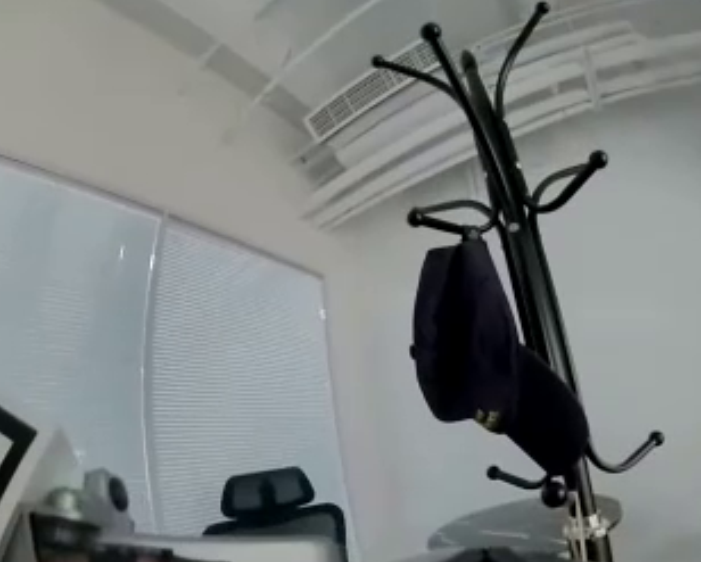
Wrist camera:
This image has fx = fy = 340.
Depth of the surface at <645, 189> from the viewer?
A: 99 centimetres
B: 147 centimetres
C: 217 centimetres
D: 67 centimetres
B
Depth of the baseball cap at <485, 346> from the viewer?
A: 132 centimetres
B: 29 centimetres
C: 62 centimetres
B
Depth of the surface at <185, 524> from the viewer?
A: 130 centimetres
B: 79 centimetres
A
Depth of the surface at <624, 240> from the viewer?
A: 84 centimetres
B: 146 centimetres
B
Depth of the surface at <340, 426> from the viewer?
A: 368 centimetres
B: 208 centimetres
B
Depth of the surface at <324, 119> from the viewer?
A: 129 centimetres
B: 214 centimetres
B
